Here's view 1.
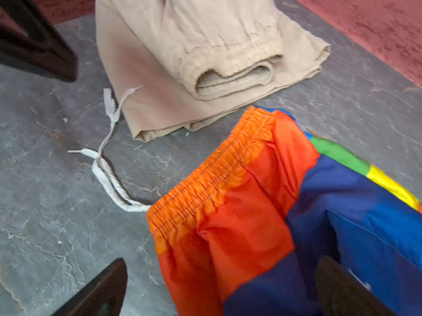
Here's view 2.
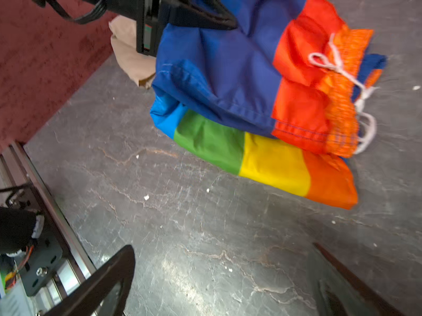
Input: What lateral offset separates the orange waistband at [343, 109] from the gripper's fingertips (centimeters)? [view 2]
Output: Right 14.0 cm.
